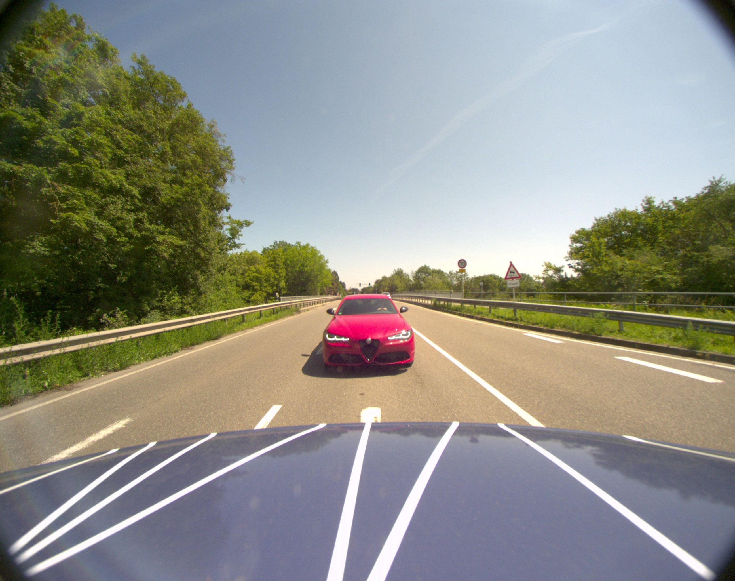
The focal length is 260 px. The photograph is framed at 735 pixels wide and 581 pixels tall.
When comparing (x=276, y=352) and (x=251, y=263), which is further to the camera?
(x=251, y=263)

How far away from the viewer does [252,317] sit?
592 inches

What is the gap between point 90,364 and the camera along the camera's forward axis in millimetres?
5029

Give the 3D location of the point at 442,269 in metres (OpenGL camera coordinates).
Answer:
(20.25, 6.44, -71.39)

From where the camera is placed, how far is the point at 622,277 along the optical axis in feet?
59.5

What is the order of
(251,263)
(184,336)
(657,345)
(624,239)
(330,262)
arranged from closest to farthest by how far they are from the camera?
(657,345)
(184,336)
(624,239)
(251,263)
(330,262)

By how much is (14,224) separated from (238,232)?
54.6ft

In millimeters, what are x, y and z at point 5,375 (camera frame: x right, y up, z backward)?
(-5439, -1221, -3859)

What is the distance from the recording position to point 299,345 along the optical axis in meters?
8.11

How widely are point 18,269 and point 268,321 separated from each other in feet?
27.6

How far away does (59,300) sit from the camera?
33.0ft

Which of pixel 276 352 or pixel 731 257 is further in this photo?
pixel 731 257

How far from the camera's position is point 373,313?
8.11 metres

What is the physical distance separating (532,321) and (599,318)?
2136 millimetres

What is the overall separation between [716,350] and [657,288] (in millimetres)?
16259

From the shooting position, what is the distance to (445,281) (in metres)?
69.7

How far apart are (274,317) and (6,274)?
9.59 meters

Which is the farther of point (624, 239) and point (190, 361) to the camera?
point (624, 239)

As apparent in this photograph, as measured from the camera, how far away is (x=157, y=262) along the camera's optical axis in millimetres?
10636

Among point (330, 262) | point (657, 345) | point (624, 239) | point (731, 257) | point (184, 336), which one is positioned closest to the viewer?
point (657, 345)

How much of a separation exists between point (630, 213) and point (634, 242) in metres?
2.89

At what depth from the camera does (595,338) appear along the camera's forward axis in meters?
7.27

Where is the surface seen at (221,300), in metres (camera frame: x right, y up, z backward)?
(-8.47, -0.38, -14.80)
